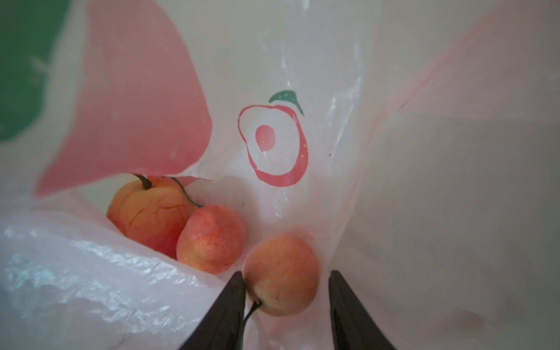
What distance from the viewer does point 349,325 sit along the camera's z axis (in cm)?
6.5

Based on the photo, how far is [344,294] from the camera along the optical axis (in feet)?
0.251

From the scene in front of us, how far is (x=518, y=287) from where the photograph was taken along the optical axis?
0.319ft

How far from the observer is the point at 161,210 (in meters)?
0.130

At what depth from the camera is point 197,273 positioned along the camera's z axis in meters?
0.104

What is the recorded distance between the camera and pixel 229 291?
78 millimetres

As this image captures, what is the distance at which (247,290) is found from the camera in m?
0.087

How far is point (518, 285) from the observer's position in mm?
97

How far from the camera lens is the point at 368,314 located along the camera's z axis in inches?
2.65
